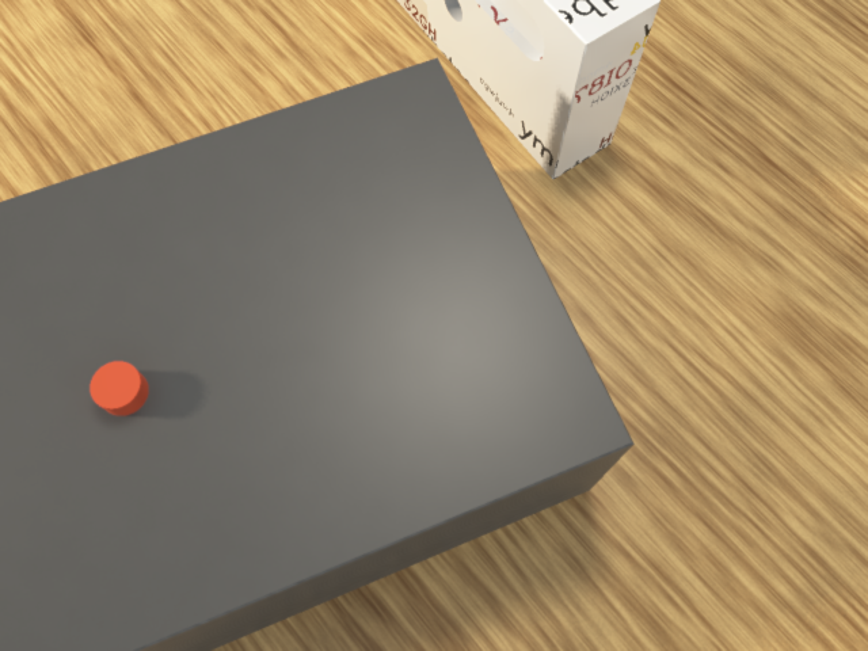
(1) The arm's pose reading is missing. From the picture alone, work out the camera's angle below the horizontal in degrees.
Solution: 68
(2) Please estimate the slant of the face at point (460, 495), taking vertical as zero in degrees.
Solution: 90
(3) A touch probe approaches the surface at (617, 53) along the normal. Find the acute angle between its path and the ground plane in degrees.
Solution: 0
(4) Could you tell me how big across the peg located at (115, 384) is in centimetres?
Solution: 1.3
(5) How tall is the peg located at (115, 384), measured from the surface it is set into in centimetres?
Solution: 0.7
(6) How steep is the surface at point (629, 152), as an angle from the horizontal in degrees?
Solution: 0
